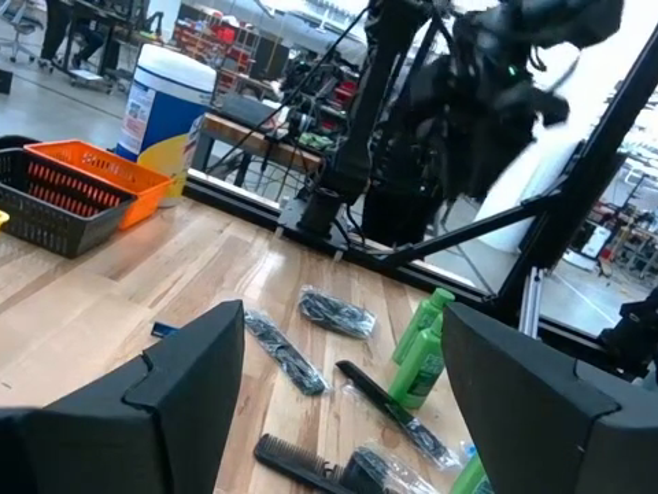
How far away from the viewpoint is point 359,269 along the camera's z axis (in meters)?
0.764

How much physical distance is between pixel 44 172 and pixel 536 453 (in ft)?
1.903

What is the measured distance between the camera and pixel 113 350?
34.4cm

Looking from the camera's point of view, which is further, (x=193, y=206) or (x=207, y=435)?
(x=193, y=206)

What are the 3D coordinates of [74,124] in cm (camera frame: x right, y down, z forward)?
(-205.2, -99.1, 345.7)

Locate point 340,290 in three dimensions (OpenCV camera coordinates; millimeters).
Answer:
(16, 62, 644)

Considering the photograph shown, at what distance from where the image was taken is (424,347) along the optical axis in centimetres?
41.9

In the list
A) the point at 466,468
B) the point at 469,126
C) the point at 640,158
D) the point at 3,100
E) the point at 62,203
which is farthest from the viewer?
the point at 640,158

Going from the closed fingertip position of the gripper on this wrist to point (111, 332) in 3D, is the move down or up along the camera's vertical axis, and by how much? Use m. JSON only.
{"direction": "down", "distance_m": 0.052}

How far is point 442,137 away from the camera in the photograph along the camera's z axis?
487mm

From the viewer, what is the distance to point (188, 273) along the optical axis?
1.675 feet

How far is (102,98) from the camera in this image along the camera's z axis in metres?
4.002

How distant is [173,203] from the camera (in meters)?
0.703

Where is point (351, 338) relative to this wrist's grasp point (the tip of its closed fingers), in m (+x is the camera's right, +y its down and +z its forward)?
(0.022, 0.087, 0.414)

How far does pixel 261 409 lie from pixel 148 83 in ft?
1.532

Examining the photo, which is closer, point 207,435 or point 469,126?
point 207,435

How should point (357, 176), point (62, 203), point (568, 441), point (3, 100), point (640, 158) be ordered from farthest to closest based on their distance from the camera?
1. point (640, 158)
2. point (3, 100)
3. point (357, 176)
4. point (62, 203)
5. point (568, 441)

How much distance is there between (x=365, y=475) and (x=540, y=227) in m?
0.578

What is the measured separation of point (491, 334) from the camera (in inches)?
3.43

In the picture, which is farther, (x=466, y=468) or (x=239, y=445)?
(x=466, y=468)

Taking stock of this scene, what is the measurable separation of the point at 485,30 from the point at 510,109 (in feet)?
0.333

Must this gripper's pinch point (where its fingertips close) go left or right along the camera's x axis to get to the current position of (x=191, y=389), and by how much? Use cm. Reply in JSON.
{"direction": "left", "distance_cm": 2.6}

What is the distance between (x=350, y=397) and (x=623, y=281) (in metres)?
4.242

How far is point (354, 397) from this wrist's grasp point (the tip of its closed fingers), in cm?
33.3

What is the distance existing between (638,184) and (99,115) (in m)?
4.666

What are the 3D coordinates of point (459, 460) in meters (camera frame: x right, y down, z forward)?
(0.114, 0.187, 0.392)

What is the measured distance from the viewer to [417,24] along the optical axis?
0.672 m
